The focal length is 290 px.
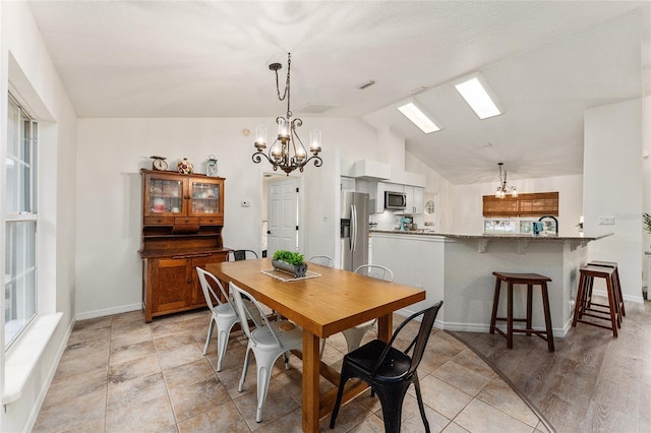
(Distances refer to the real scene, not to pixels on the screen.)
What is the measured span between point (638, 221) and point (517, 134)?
6.94ft

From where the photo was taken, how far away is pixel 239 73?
2803mm

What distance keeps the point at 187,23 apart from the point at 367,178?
3.95 meters

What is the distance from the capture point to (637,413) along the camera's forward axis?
1850 millimetres

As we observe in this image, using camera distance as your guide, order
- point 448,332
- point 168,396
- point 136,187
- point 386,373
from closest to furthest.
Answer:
point 386,373 < point 168,396 < point 448,332 < point 136,187

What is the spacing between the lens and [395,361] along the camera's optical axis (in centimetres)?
167

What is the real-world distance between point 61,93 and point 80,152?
1113mm

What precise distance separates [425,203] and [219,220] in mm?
5322

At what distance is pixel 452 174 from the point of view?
7.52 meters

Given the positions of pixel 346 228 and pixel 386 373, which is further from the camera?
pixel 346 228

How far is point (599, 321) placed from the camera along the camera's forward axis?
11.3 ft

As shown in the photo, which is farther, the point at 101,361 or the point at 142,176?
the point at 142,176

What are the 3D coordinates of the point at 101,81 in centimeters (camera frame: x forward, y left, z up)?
(256, 200, 120)

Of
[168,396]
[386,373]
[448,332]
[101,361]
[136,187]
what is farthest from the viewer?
[136,187]

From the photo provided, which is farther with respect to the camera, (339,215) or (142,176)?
(339,215)

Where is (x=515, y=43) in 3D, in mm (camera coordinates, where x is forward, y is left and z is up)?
(2922, -1934, 1768)

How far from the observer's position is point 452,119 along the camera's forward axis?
5008 mm

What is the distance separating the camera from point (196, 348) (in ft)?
8.87

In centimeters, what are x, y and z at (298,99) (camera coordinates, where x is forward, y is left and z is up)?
(385, 36, 158)

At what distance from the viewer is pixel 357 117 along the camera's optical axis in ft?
18.0

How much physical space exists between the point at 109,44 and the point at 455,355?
12.1 ft

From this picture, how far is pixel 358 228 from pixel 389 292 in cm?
312

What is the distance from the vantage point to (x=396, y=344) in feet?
9.30
